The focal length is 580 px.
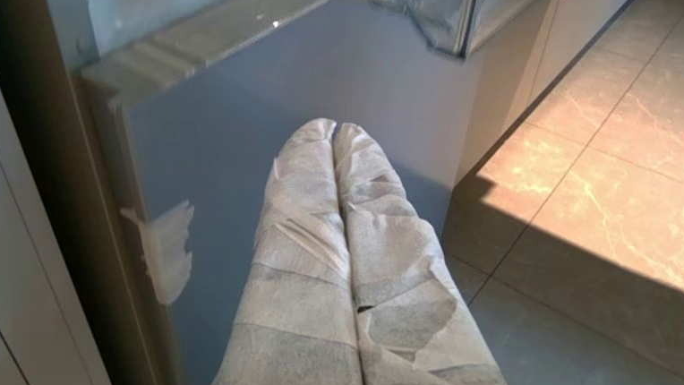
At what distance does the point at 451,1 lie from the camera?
29.3cm

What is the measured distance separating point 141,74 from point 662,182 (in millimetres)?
1504

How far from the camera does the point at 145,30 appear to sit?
41.9 cm

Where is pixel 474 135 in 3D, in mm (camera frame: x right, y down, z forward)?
(278, -124, 1285)

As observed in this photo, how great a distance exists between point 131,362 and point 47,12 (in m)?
0.379

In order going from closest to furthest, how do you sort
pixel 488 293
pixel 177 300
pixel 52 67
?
pixel 52 67 < pixel 177 300 < pixel 488 293

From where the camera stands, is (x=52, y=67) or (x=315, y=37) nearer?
(x=52, y=67)

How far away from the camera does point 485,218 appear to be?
1.421m

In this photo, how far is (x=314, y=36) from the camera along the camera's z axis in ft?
1.602

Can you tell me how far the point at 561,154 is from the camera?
1612mm

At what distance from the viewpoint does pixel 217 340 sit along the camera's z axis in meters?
0.566

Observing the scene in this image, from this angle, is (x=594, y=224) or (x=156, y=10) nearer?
(x=156, y=10)

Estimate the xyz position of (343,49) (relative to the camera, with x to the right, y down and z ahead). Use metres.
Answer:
(0.000, -0.130, 0.529)

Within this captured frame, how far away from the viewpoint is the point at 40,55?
360 millimetres

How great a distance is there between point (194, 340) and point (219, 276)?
69mm

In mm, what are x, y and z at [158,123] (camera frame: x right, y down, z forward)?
(-117, -45, 364)

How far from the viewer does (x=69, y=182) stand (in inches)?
16.90

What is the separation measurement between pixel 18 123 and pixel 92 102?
10.1cm

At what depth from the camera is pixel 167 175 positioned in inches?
15.54

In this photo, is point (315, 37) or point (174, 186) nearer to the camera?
point (174, 186)

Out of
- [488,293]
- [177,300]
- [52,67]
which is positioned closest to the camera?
[52,67]

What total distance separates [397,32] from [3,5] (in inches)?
14.46

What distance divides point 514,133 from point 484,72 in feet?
1.840
